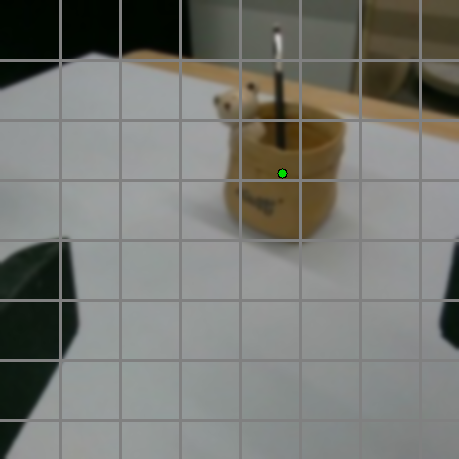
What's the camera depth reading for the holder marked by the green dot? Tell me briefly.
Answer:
Maybe 10.4 inches.
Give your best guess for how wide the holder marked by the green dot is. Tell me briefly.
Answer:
Close to 2.9 inches.
